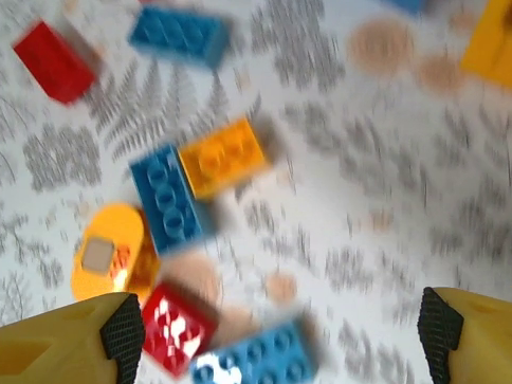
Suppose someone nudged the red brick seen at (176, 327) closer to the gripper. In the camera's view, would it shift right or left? right
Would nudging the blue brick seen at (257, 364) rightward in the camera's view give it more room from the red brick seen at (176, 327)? yes
